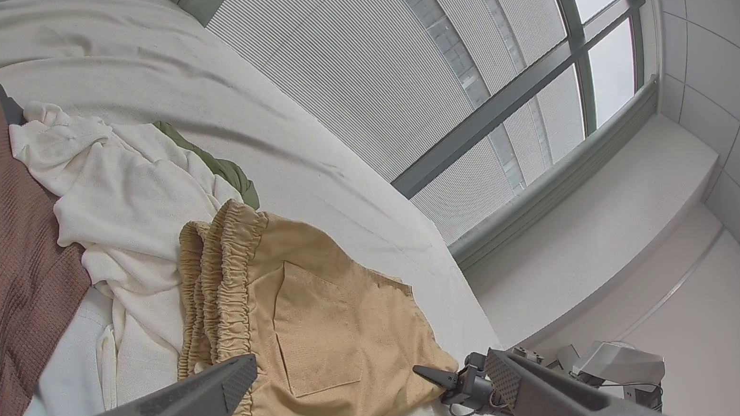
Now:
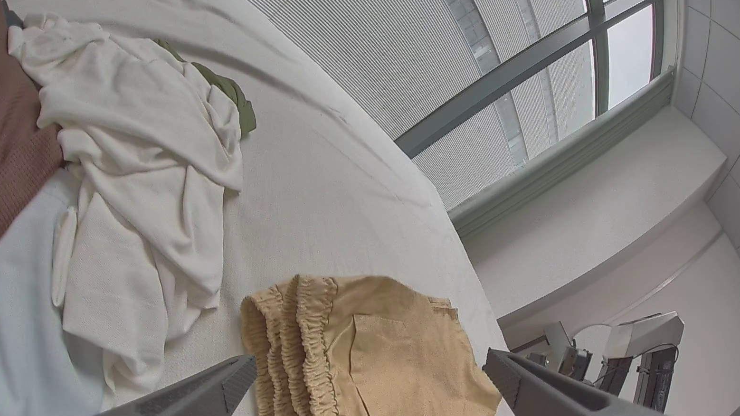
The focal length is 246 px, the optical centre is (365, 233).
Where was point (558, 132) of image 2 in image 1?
[552, 154]
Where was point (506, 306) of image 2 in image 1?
[516, 334]
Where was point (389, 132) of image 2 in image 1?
[385, 175]
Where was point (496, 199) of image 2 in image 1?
[497, 228]
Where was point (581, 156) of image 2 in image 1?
[576, 176]
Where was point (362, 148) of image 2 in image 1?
[361, 201]
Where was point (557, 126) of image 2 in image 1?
[550, 148]
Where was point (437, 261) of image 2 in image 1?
[440, 305]
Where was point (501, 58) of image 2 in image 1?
[490, 89]
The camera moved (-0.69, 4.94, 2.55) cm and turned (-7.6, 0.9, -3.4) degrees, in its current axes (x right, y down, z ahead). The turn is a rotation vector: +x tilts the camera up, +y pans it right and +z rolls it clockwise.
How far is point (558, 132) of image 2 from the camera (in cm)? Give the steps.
Same point in image 1: (552, 154)
Lens distortion: too large to triangulate
Depth by eye ≈ 146.2 cm
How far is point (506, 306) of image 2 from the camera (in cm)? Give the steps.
Same point in image 1: (516, 334)
Lens distortion: too large to triangulate
Depth by eye ≈ 177.9 cm
